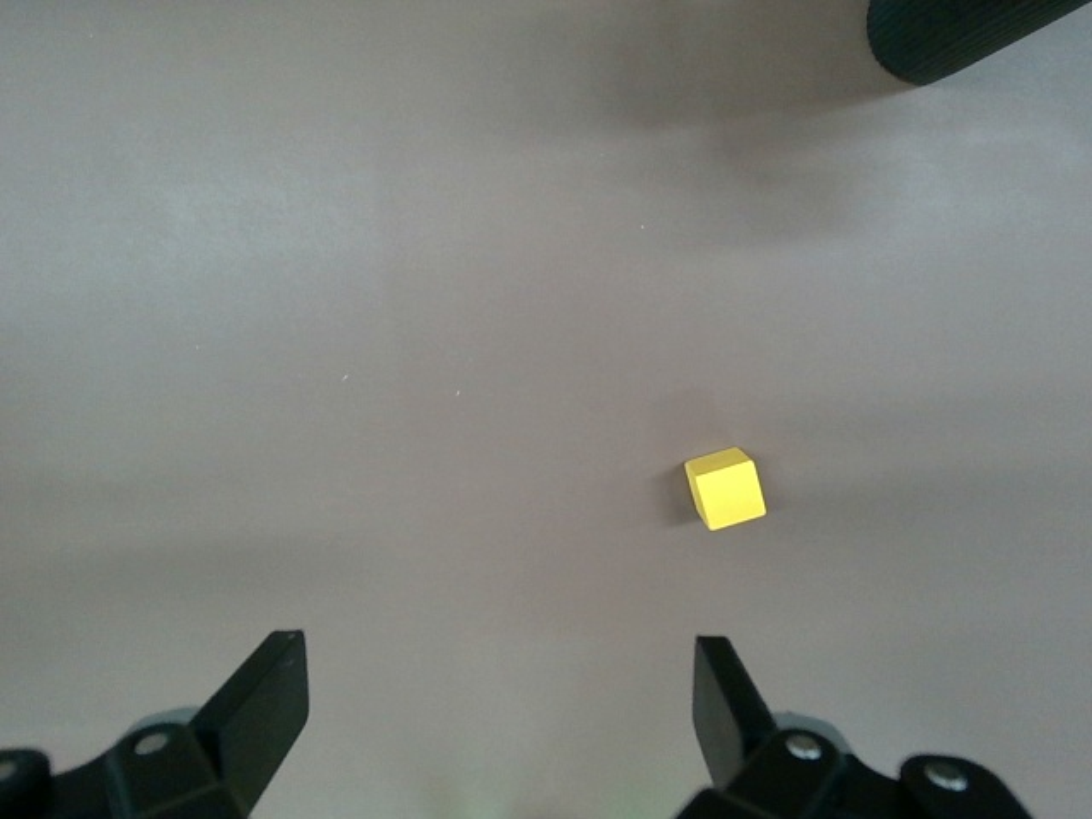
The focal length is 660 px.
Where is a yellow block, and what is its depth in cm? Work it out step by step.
Position in the image: (724, 492)
Opposite edges: (715, 453), (736, 524)
Size in the image = sqrt((736 - 715)^2 + (524 - 453)^2) = 74 px
Actual size: about 6.2 cm
Depth = focal length * actual size / size in the image = 660 * 6.2 / 74 = 55.3 cm
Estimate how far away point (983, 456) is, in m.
0.59
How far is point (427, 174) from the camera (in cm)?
54.4
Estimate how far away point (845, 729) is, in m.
0.64
